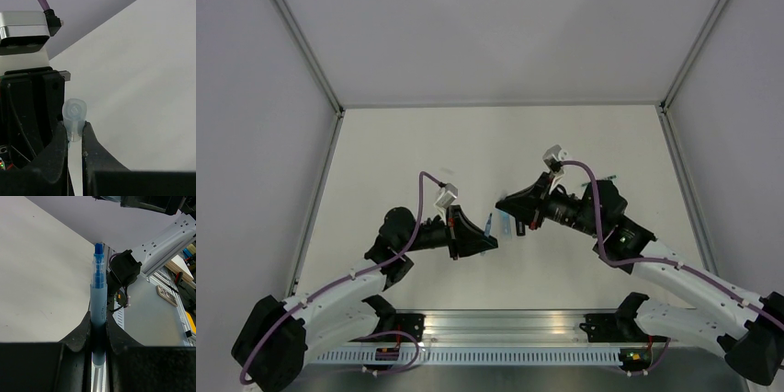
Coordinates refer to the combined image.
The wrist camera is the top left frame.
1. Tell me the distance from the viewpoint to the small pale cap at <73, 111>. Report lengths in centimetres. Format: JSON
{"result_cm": 12.9}
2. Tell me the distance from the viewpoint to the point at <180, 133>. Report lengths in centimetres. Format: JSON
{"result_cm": 43.7}
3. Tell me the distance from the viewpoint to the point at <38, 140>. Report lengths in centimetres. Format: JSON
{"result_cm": 21.1}
